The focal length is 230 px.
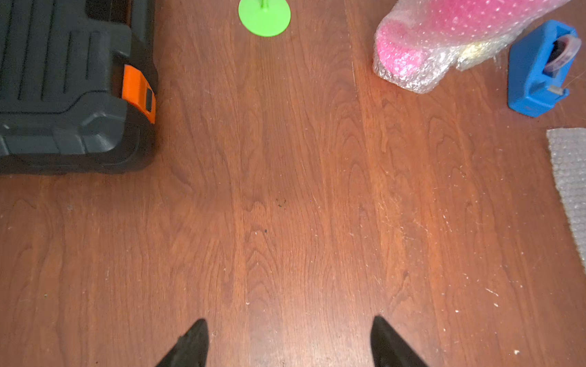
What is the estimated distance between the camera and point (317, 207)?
28.8 centimetres

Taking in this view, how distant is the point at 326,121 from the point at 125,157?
9.16 inches

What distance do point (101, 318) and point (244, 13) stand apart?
0.390m

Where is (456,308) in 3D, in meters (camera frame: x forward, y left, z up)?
(0.283, -0.205, -0.146)

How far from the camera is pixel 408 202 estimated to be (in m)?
0.304

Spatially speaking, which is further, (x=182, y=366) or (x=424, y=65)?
(x=424, y=65)

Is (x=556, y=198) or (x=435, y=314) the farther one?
(x=556, y=198)

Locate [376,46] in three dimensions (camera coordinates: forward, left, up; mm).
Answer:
(318, -114, 174)

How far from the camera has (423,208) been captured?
30.4 cm

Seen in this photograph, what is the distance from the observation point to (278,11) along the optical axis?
0.339 meters

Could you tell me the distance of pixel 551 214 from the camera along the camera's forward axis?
0.325 m

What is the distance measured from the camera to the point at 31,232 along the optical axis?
0.245 metres

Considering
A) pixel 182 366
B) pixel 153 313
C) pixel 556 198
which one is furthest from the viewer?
pixel 556 198

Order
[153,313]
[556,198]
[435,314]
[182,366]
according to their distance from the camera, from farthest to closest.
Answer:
[556,198] > [435,314] > [153,313] > [182,366]

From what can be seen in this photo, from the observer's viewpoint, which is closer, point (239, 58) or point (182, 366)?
point (182, 366)

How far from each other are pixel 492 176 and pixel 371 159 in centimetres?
18.1

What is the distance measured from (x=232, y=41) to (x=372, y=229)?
0.987 ft

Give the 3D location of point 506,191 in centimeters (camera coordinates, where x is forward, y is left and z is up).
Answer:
(32.5, -30.2, -1.1)

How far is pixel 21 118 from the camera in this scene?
0.192m

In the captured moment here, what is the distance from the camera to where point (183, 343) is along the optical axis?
0.246 feet

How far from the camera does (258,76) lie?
0.316 meters

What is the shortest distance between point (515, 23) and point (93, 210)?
17.67 inches

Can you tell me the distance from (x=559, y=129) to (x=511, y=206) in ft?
0.459
